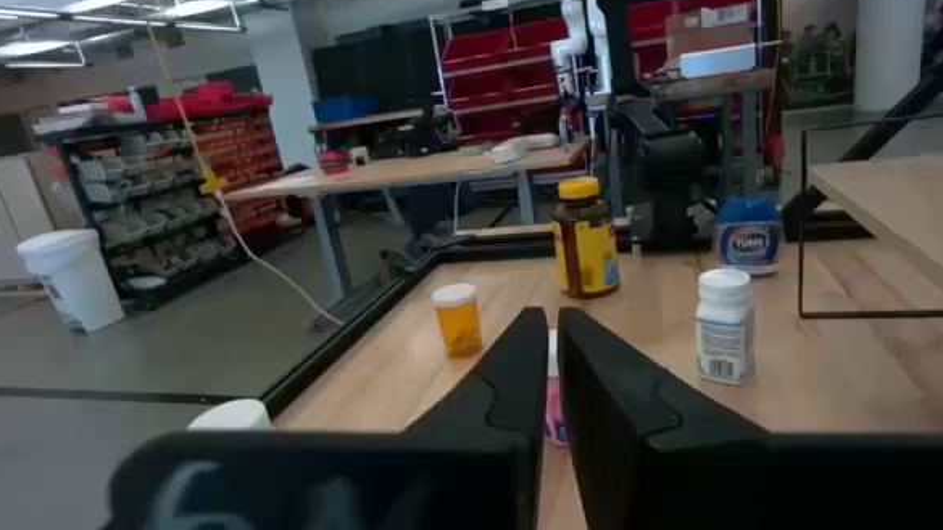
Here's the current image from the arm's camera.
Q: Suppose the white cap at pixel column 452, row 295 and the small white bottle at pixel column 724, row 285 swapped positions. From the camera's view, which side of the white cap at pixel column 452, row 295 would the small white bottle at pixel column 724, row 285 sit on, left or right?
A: left
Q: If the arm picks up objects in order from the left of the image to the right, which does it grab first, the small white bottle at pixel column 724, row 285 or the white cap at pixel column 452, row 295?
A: the white cap
